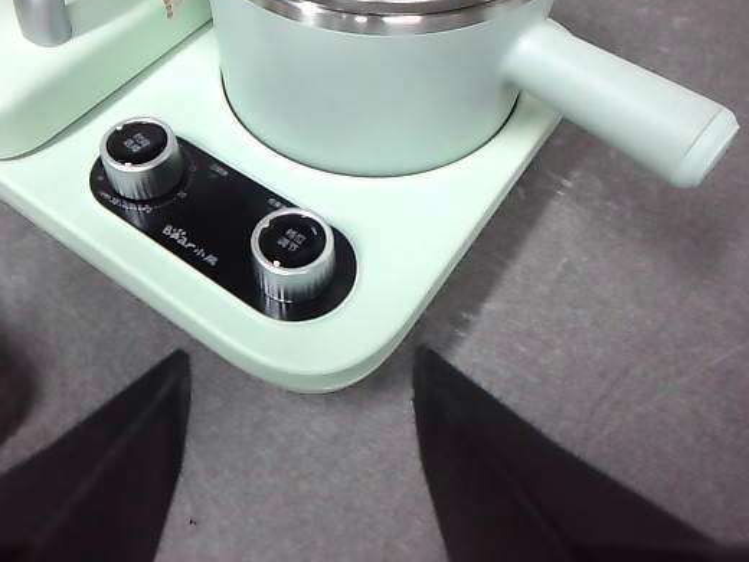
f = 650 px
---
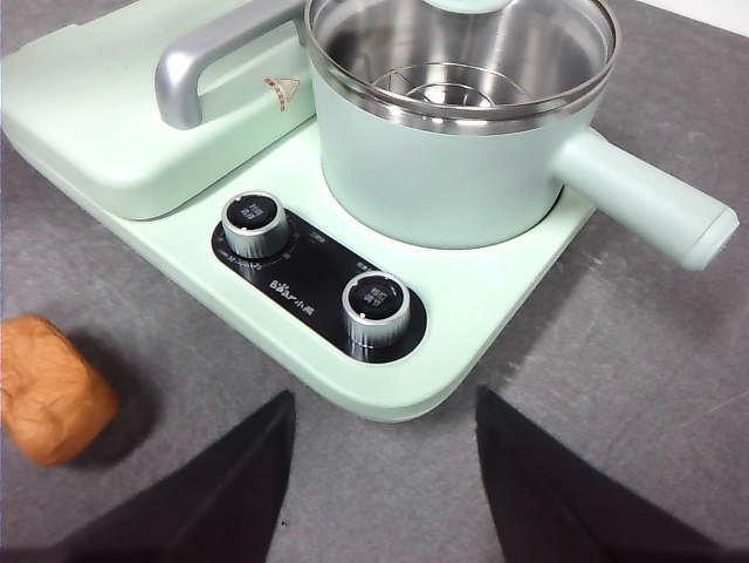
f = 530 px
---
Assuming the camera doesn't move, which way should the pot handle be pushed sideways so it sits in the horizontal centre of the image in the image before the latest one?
Left.
